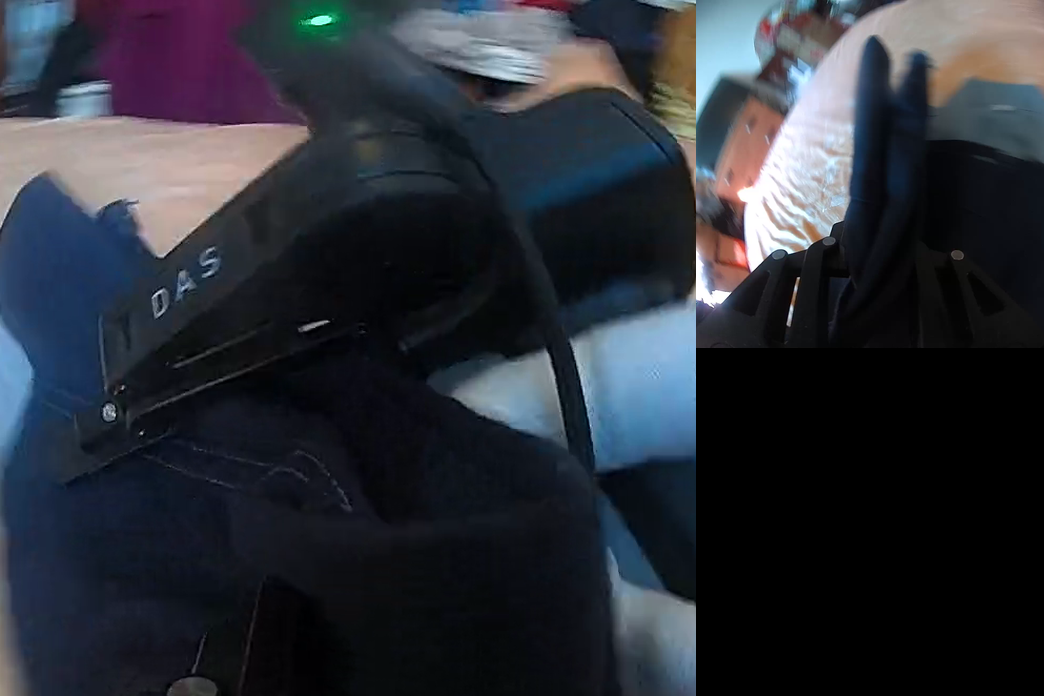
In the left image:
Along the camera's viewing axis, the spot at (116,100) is 133.7 centimeters out.
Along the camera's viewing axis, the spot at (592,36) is 138.5 centimeters out.
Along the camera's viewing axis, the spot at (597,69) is 129.6 centimeters out.
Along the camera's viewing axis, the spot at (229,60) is 136.0 centimeters out.
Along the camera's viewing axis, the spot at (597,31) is 139.6 centimeters out.
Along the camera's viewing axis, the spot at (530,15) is 144.4 centimeters out.
